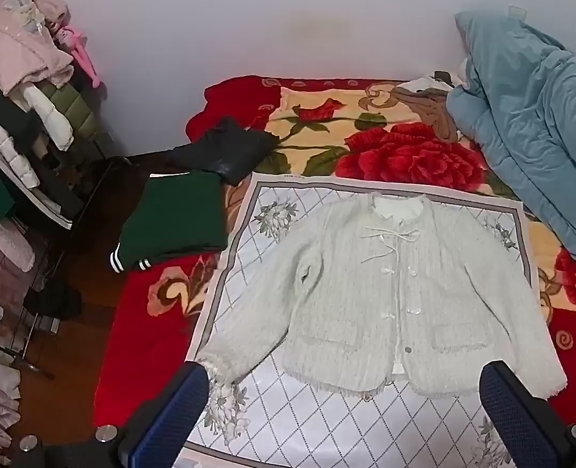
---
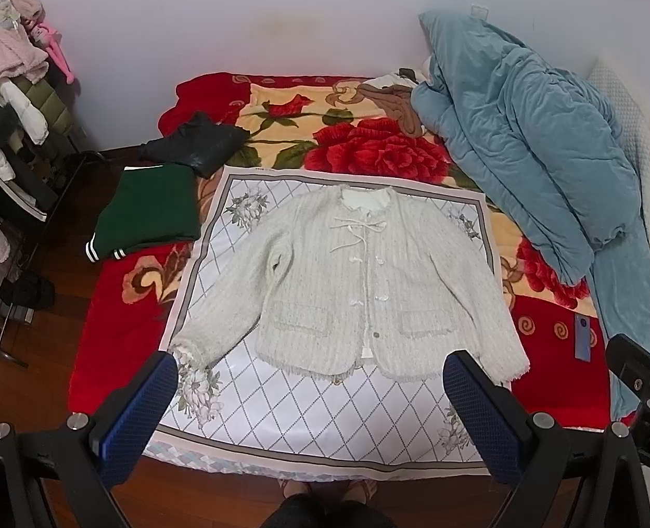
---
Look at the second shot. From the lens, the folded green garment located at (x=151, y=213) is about 799 millimeters away.
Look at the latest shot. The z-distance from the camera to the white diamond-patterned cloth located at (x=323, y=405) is 634 millimeters.
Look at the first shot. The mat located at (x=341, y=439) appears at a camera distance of 554 millimeters.
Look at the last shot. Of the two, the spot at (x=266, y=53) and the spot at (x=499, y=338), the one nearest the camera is the spot at (x=499, y=338).
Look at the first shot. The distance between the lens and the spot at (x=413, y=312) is 687 millimeters.
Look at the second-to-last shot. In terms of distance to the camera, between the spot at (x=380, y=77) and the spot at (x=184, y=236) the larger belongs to the spot at (x=380, y=77).
